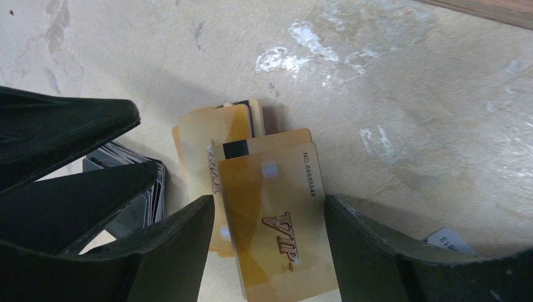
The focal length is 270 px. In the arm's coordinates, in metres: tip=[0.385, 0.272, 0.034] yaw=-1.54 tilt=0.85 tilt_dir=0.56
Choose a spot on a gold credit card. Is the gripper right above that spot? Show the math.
Gold credit card: at (273, 191)
Spot straight below the gripper: (268, 203)
Error right in the image ≈ 0.007 m
Error up in the image ≈ 0.008 m
Image right, in the arm's axes = (cos(yaw), sin(yaw)) = (cos(-1.54), sin(-1.54)) = (0.031, -1.000)
Image up, in the arm's axes = (-sin(yaw), cos(yaw)) = (1.000, 0.031)
Move = error right × image right + error up × image up = 0.007 × (0.031, -1.000) + 0.008 × (1.000, 0.031) = (0.008, -0.007) m
Target = tip + move = (0.385, 0.272) + (0.008, -0.007) = (0.393, 0.265) m
Length of the move = √(0.008² + (-0.007)²) = 0.011 m
Lined up (within 0.02 m)? 0.011 < 0.02, so yes
